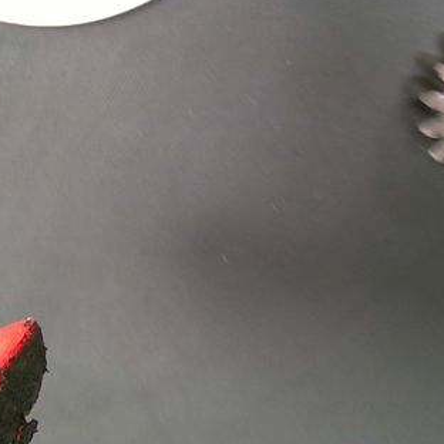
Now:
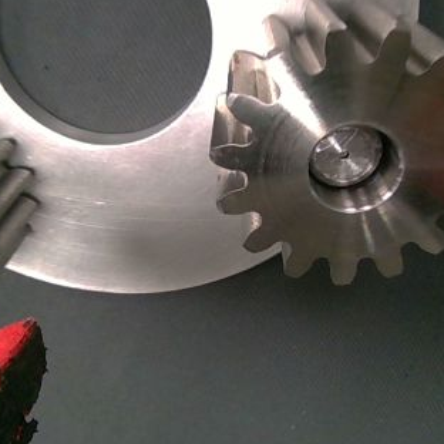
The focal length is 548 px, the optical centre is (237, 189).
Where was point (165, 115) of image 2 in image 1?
out of view
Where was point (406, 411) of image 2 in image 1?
[298, 198]
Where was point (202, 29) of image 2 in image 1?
out of view
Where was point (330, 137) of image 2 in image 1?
out of view
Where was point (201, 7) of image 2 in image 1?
out of view
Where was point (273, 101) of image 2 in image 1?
out of view
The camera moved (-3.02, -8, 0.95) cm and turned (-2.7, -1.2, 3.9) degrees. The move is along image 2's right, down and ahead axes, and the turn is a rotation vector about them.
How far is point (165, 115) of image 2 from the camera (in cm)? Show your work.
Match in image 1: out of view, so can't triangulate
Estimated depth ~ 13.0 cm
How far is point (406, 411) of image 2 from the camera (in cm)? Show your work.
Match in image 1: (298, 198)
Lens distortion: small
Without the rotation = (298, 198) rotated by (2.7, 1.2, -3.9) degrees = (309, 168)
Shift in y = 168 - 411 = -243 px
Pixels from centre = 168 - 189 = -21 px
Depth = (focal length * move down - pixels from centre * move ahead) / shift = (548 * (-8) - (-21) * 0.95) / (-243) = (-4384 - (-19.95)) / (-243) = -4364.05 / (-243) = 18.0 cm
